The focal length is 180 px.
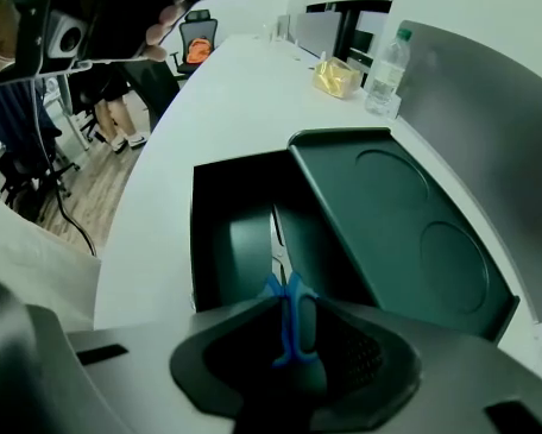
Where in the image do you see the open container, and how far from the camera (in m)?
(222, 239), 0.193 m

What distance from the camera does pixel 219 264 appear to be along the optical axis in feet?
0.586

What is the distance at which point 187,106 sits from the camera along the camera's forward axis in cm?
38.1

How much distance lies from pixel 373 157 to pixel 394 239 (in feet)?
0.331

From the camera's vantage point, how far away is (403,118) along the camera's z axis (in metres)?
0.354

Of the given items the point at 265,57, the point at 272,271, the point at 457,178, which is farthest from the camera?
the point at 265,57

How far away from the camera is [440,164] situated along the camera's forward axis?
0.885ft

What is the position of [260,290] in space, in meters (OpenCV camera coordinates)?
(-0.011, 0.069, 0.163)

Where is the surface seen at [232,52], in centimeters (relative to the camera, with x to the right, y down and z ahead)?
(-25.4, -90.0, 79.1)

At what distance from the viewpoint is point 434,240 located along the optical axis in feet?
0.363

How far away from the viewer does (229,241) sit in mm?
192

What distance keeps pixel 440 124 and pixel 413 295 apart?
40.1cm

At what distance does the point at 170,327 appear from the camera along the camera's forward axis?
0.150 m

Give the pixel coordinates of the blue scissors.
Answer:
[291,310]

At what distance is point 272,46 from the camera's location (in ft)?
3.124

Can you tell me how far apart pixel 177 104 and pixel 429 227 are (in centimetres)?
54.9

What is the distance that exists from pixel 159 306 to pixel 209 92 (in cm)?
50.6

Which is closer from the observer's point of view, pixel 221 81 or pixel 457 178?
pixel 457 178

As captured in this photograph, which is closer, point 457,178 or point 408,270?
point 408,270
